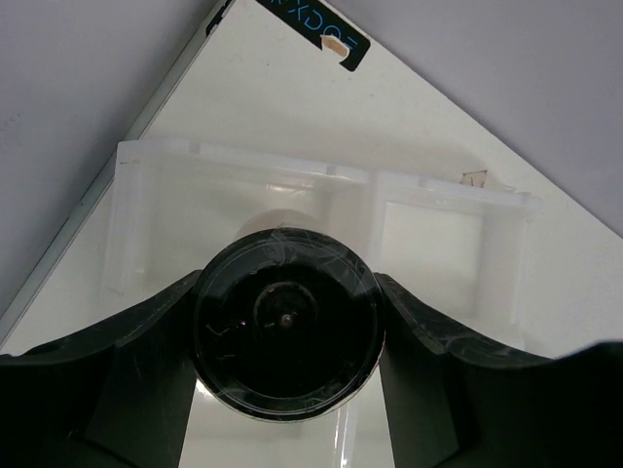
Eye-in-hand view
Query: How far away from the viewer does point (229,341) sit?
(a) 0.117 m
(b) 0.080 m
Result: a
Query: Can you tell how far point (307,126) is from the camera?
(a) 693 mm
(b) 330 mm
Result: b
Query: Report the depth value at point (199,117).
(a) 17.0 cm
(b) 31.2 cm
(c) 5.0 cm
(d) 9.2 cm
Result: b
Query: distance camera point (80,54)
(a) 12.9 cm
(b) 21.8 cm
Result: b
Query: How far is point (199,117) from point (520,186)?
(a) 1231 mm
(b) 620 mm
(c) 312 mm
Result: c
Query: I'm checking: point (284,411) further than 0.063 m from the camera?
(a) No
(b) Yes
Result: b
